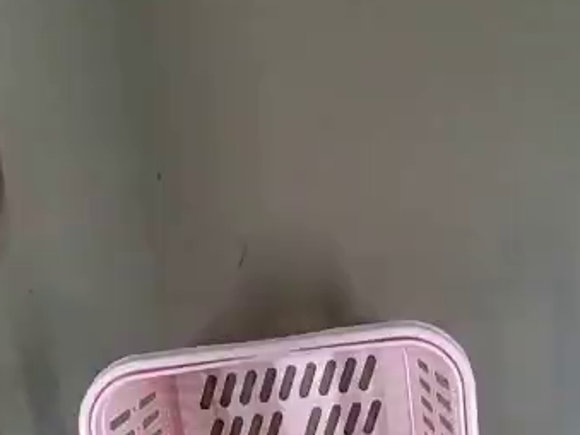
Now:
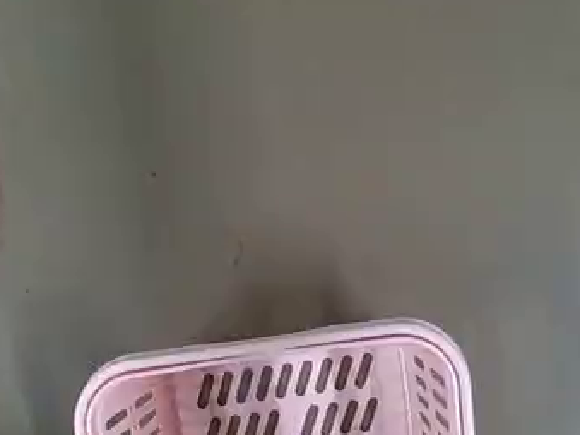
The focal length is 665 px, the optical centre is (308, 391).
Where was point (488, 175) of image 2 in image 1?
[492, 179]
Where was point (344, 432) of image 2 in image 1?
[347, 434]
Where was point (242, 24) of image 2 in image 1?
[248, 27]
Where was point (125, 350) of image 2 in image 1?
[130, 351]
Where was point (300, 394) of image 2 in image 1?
[303, 396]
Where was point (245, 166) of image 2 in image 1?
[250, 168]
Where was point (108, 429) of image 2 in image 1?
[112, 429]
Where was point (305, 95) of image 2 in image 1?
[310, 97]
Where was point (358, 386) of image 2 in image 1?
[361, 388]
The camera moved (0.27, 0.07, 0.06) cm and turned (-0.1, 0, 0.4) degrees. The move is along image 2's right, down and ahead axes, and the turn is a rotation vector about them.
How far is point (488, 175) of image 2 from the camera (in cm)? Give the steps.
Same point in image 1: (492, 179)
Lens distortion: small
With the camera's turn undone = (492, 179) rotated by (0.1, 0, -0.4) degrees = (491, 176)
Shift in x = 491 - 488 = 3 px, too small to triangulate
Estimated depth ~ 55.9 cm
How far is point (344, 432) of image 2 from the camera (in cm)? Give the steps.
Same point in image 1: (347, 434)
Lens distortion: small
With the camera's turn undone = (347, 434) rotated by (0.1, 0, -0.4) degrees = (347, 433)
Shift in x = 347 - 344 = 3 px, too small to triangulate
Estimated depth ~ 61.5 cm
